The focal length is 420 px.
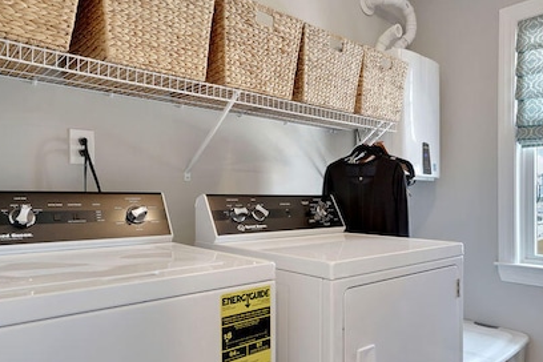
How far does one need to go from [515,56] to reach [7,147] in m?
2.60

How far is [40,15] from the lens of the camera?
1.13m

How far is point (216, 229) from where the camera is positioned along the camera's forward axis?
148 centimetres

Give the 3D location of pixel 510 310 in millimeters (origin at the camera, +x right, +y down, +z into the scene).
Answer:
(1447, 785, 2404)

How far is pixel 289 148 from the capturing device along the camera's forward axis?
88.6 inches

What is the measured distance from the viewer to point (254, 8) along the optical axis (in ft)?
5.04

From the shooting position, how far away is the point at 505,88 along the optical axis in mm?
2447

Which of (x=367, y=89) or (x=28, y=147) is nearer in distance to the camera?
(x=28, y=147)

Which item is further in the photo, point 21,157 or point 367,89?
point 367,89

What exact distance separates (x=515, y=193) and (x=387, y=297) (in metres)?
1.65

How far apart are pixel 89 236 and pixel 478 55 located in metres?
2.47

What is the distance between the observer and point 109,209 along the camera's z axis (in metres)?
1.37

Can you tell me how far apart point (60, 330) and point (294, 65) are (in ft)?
4.14

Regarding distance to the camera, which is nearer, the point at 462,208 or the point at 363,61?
the point at 363,61

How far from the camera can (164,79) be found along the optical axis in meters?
1.45

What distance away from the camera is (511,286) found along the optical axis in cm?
240

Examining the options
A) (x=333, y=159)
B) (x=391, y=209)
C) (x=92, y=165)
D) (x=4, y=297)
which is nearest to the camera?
(x=4, y=297)

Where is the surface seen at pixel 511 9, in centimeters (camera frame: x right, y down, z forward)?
(144, -102, 244)

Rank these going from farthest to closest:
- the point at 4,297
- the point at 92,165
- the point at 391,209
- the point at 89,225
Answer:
the point at 391,209 → the point at 92,165 → the point at 89,225 → the point at 4,297

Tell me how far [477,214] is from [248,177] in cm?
152

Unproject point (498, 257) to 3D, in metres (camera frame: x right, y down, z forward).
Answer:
(1.39, 0.47, 2.45)

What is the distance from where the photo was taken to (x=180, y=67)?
1379 millimetres

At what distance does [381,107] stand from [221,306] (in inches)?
58.6
